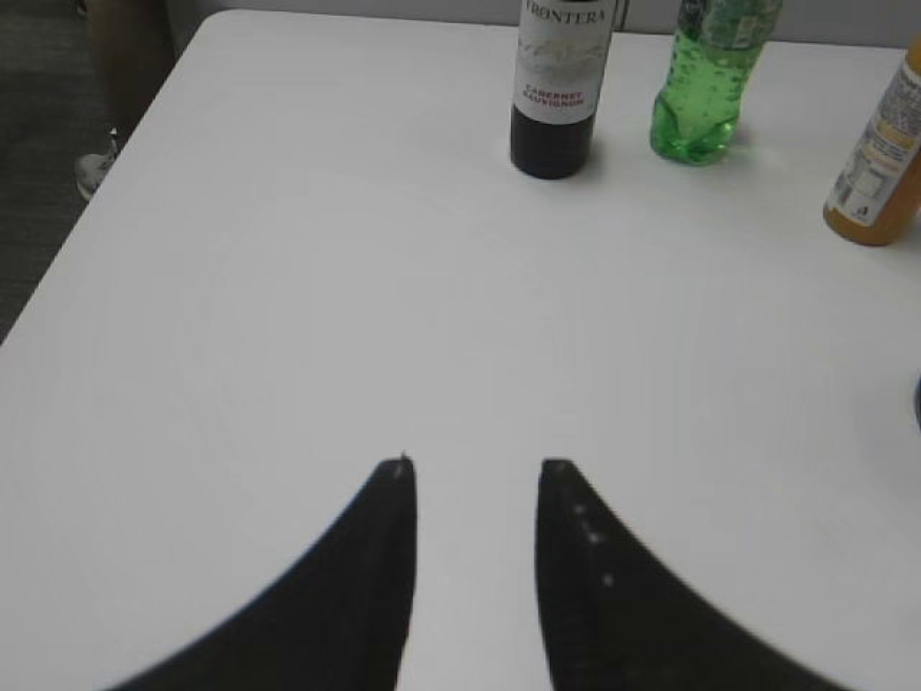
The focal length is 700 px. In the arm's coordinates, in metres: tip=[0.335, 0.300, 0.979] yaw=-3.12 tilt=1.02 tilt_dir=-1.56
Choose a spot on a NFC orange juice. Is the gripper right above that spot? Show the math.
NFC orange juice: at (879, 151)
Going straight down, the gripper lands: below the image
Gap right in the image: about 0.253 m
Gap up in the image: about 0.310 m
Image right, in the arm's axes = (cos(yaw), sin(yaw)) = (cos(-3.12), sin(-3.12)) = (-1.000, -0.022)
Image up, in the arm's axes = (-sin(yaw), cos(yaw)) = (0.022, -1.000)
Move = gap right * image right + gap up * image up = 0.253 * (-1.000, -0.022) + 0.310 * (0.022, -1.000) = (-0.246, -0.316) m
Goal = tip + move = (0.335, 0.300) + (-0.246, -0.316) = (0.089, -0.016) m
Length of the move = sqrt((-0.246)^2 + (-0.316)^2) = 0.400 m
Lined up (within 0.02 m)? 0.400 >= 0.02, so no
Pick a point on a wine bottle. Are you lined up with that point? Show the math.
Wine bottle: at (559, 79)
Going straight down, the gripper lands: below the image
Gap right in the image: about 0.059 m
Gap up in the image: about 0.369 m
Image right, in the arm's axes = (cos(yaw), sin(yaw)) = (cos(-3.12), sin(-3.12)) = (-1.000, -0.022)
Image up, in the arm's axes = (-sin(yaw), cos(yaw)) = (0.022, -1.000)
Move = gap right * image right + gap up * image up = 0.059 * (-1.000, -0.022) + 0.369 * (0.022, -1.000) = (-0.051, -0.370) m
Goal = tip + move = (0.335, 0.300) + (-0.051, -0.370) = (0.284, -0.070) m
Length of the move = sqrt((-0.051)^2 + (-0.370)^2) = 0.373 m
Lined up (within 0.02 m)? 0.373 >= 0.02, so no
